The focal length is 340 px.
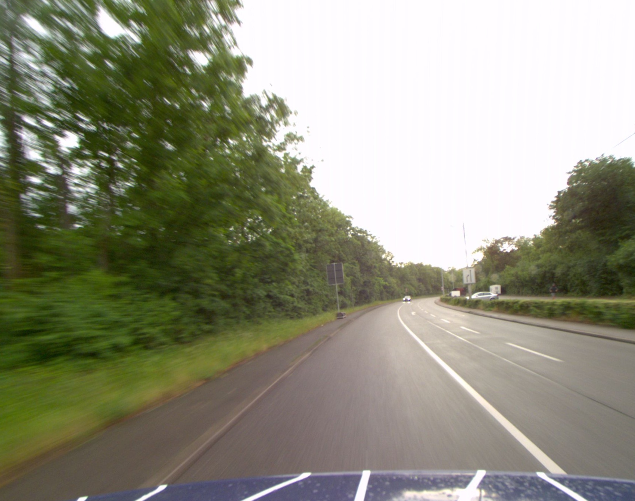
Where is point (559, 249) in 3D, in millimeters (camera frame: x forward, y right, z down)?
(53600, 41740, -372)

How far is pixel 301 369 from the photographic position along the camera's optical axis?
26.2 ft

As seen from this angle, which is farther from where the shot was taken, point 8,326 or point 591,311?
point 591,311

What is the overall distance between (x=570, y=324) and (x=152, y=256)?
1759cm

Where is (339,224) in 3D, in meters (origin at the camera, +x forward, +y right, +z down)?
(49.92, 3.49, -3.52)

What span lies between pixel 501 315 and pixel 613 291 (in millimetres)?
26337

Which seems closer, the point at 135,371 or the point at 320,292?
the point at 135,371

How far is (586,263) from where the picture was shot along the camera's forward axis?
122 feet

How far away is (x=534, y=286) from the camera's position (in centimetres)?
6007

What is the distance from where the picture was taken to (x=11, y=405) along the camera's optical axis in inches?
216

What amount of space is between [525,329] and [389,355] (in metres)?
8.31

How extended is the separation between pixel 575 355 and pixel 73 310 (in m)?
11.7

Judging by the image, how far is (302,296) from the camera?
86.6 feet

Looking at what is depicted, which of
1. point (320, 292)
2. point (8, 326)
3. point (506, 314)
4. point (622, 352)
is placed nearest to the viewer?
point (8, 326)

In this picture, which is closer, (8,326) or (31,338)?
(8,326)

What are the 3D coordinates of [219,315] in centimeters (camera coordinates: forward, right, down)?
(1525, -411, 289)

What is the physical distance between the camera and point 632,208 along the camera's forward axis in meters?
30.9

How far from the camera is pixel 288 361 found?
8577 mm

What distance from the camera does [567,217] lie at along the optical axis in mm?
36552

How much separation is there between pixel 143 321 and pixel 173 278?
11.0 feet

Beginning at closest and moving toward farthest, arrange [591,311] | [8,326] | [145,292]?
[8,326] → [145,292] → [591,311]

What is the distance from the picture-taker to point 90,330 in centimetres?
805

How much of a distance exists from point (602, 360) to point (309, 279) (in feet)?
76.6
